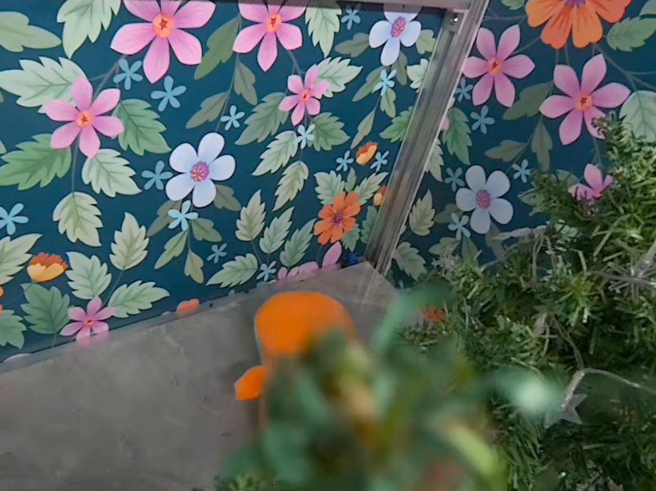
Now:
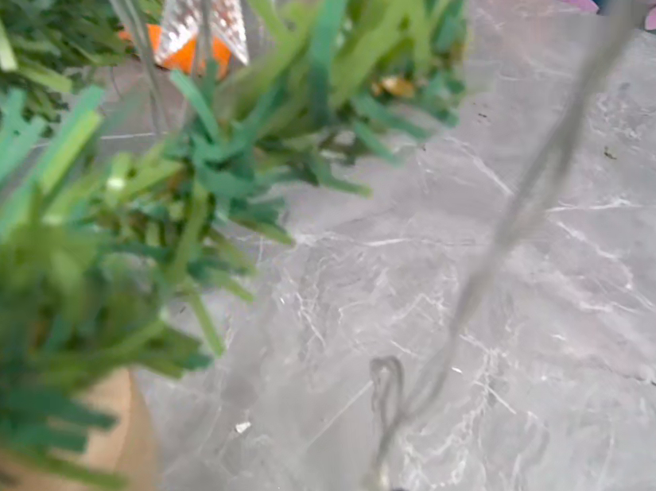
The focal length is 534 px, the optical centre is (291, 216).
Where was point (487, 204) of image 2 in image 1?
out of view
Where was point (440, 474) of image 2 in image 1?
out of view
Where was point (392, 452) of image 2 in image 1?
out of view
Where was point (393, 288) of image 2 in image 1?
out of view
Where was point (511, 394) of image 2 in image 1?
out of view
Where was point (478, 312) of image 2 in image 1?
out of view
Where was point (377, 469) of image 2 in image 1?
out of view
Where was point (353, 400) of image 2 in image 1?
out of view
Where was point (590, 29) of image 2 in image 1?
out of view
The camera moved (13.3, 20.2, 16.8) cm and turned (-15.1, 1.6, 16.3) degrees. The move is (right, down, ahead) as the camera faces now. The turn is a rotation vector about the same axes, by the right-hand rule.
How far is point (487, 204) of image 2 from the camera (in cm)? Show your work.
Same point in image 1: out of view, so can't triangulate
Depth ≈ 31.8 cm
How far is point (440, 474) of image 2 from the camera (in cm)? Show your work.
Same point in image 1: out of view, so can't triangulate
Depth ≈ 21.6 cm
